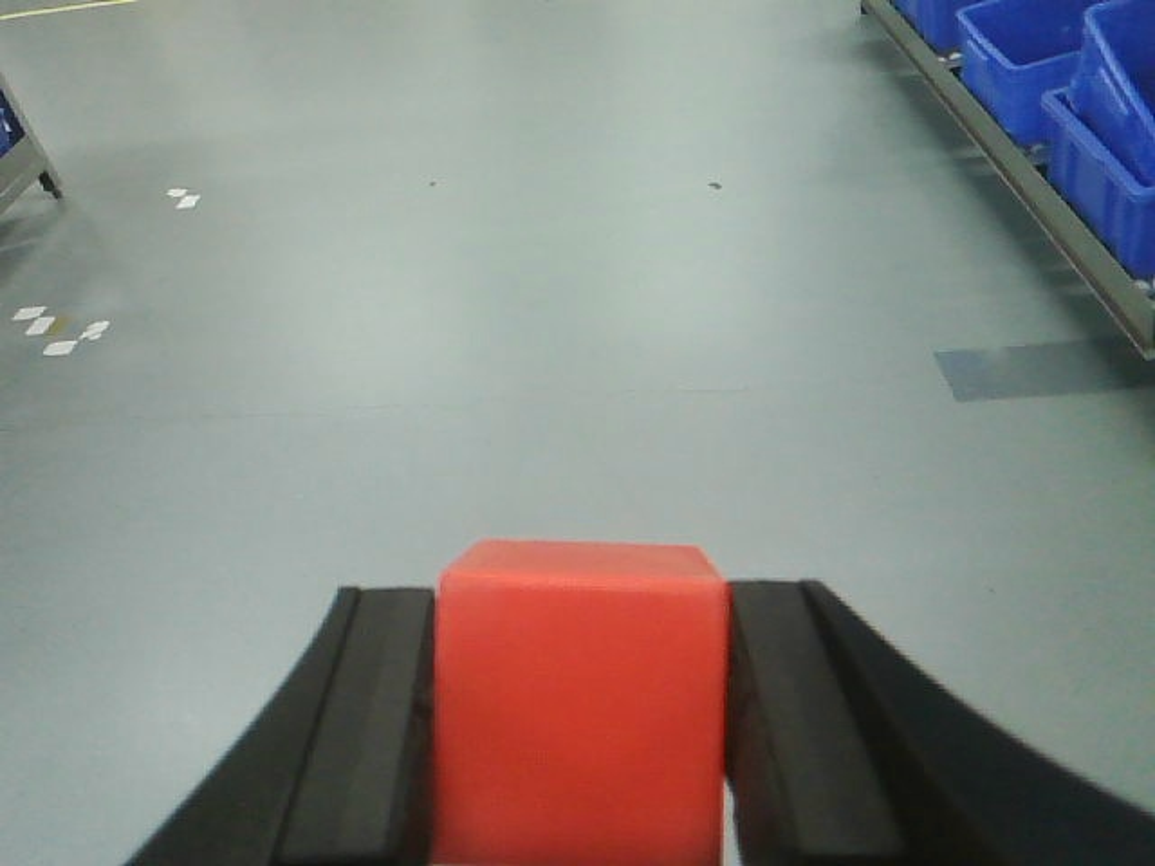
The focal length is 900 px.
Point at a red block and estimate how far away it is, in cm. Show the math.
Location: (580, 681)
Endpoints: (436, 702), (723, 707)
Apparent span = √((723 − 436)² + (707 − 702)²) = 287 px
True span ≈ 3.4 cm
Distance from the camera = focal length × true span / apparent span = 900 × 3.4 / 287 = 10.7 cm
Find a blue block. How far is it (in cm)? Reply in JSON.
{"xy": [1020, 44], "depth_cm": 164.9}
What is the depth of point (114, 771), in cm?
120.0
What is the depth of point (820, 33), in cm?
248.8
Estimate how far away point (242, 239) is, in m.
2.161
